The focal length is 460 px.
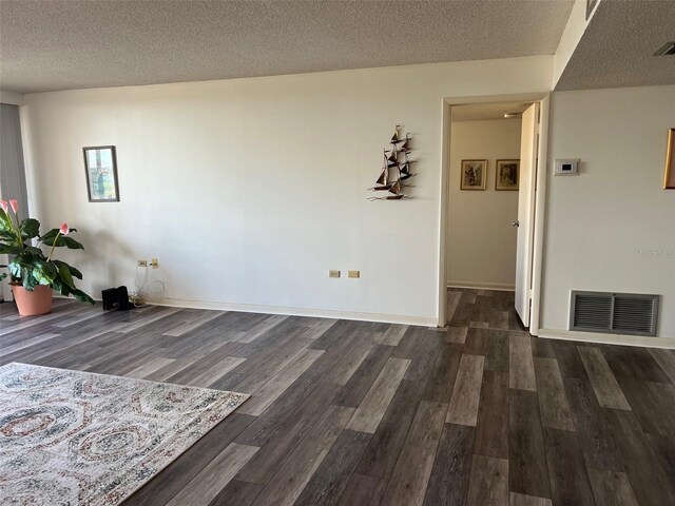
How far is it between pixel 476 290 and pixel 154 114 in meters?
4.57

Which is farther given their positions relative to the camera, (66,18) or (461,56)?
(461,56)

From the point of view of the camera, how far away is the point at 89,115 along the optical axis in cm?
538

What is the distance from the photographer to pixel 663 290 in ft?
12.7

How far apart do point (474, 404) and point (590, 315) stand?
1863 millimetres

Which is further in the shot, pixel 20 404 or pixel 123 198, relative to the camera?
pixel 123 198

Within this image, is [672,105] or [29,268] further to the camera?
[29,268]

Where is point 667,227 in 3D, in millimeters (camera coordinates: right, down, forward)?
(2762, -217, 3828)

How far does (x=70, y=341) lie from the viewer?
4172 millimetres

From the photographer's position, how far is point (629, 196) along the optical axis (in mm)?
3871

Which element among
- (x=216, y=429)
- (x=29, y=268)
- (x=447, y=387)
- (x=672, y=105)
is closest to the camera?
(x=216, y=429)

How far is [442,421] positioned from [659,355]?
224 centimetres

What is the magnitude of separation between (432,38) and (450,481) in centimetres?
308

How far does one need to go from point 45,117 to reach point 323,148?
3573mm

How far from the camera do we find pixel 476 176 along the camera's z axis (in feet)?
20.5

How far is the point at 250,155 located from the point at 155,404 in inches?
112

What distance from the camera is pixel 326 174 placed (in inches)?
184

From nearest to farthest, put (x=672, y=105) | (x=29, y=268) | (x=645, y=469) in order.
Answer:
(x=645, y=469) → (x=672, y=105) → (x=29, y=268)

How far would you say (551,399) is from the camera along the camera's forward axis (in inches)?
115

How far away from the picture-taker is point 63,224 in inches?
215

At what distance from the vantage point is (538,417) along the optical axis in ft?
8.80

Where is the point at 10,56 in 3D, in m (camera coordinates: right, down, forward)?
(-2.89, -1.74, 4.04)

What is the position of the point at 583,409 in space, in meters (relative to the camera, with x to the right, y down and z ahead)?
(1.50, 0.95, 2.78)
